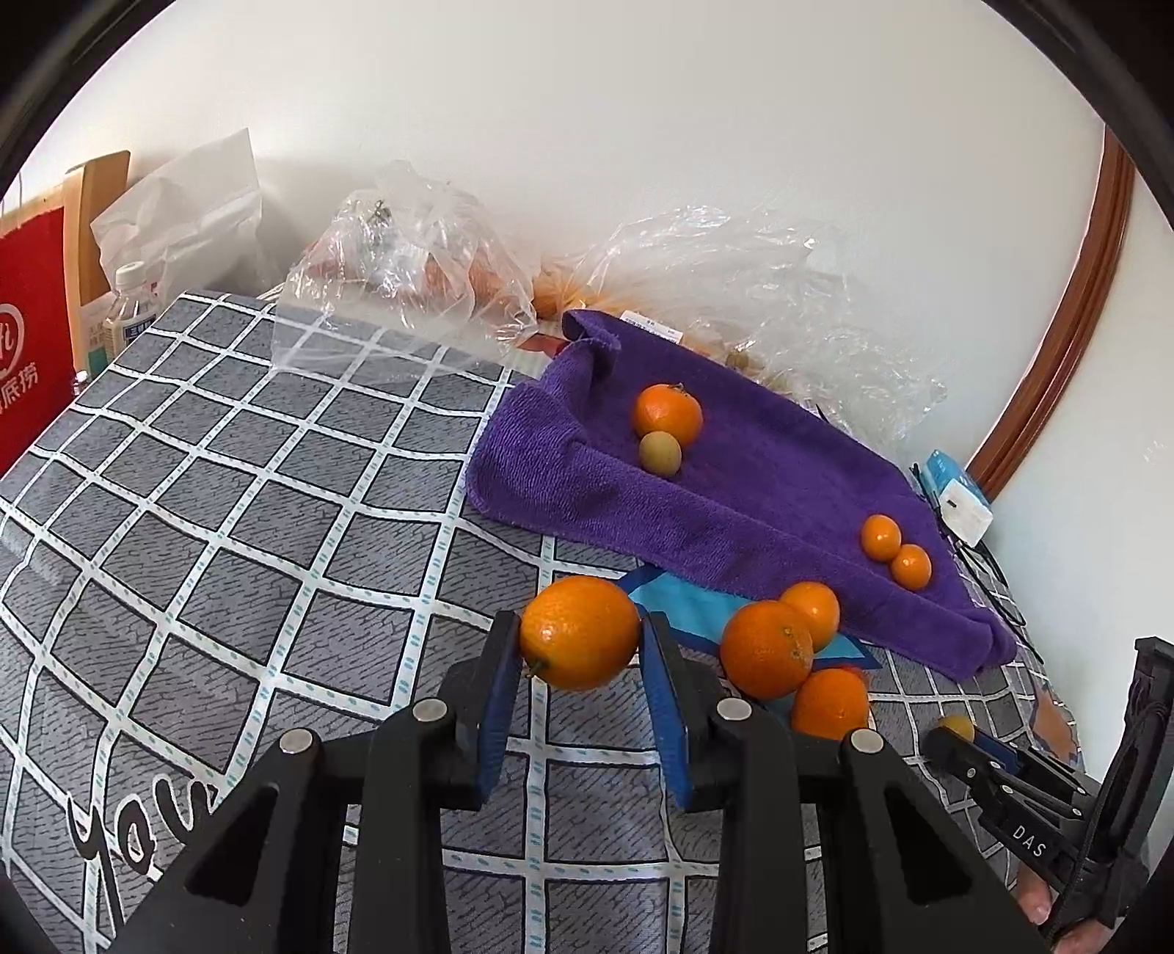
**Question:** Is the orange near <580, 627>'s width under 5 centimetres? Answer yes or no.
**Answer:** yes

**Question:** Distance of the orange near <580, 627> from the lens? Say it as you would aloud.
**Answer:** ten centimetres

**Question:** distance the small dull yellow-green fruit near <658, 448> and the plush purple towel near <772, 494>
Say it as you would aloud.
**Answer:** ten centimetres

**Question:** Which sits closer to the camera, the plush purple towel near <772, 494> or the small dull yellow-green fruit near <658, 448>, in this frame?
**Answer:** the small dull yellow-green fruit

